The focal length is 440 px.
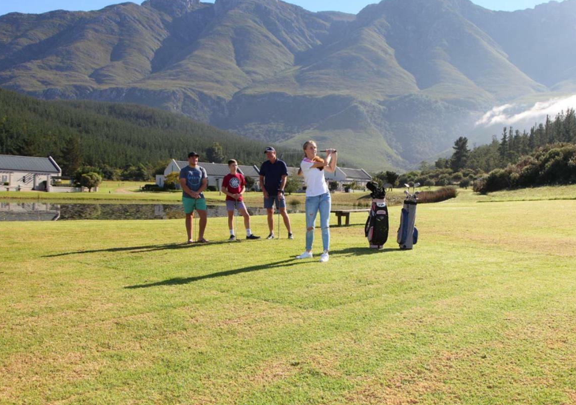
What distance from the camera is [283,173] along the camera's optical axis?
11916 mm

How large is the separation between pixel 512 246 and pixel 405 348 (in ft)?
25.6

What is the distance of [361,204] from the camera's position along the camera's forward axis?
52.5 m

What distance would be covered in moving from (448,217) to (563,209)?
5344 mm

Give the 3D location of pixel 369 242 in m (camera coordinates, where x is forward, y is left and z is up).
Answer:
(10.84, -2.02, -0.99)

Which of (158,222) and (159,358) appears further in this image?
(158,222)

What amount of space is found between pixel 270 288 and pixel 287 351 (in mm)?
2262

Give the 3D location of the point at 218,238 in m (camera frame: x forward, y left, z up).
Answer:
(12.96, 2.02, -1.05)

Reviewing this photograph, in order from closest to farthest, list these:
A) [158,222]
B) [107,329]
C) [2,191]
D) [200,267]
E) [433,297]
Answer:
1. [107,329]
2. [433,297]
3. [200,267]
4. [158,222]
5. [2,191]

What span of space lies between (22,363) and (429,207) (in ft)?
82.1

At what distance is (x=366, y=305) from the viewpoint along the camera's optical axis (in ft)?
18.8

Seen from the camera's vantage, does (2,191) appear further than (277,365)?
Yes

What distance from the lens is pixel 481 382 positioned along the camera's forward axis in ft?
12.2

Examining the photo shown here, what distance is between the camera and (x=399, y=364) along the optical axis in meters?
4.05

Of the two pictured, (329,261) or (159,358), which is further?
(329,261)

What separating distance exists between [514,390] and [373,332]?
1531mm

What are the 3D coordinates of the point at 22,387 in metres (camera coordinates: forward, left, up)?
(3.66, 2.16, -1.51)

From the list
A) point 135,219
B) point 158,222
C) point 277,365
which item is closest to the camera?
point 277,365

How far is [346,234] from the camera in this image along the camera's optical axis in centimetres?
1449

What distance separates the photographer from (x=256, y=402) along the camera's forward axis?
11.3ft

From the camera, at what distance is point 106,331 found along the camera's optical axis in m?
4.84

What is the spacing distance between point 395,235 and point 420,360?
9848 mm

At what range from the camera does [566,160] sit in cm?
3675
